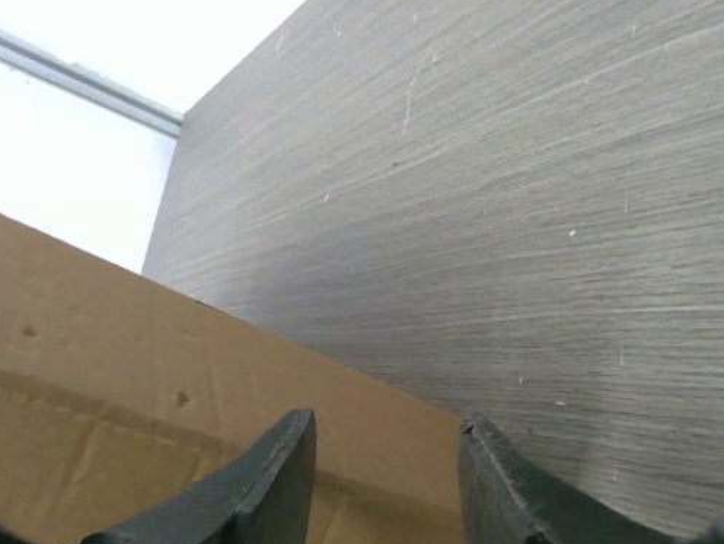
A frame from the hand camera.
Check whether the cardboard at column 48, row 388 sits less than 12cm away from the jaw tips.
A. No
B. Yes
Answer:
B.
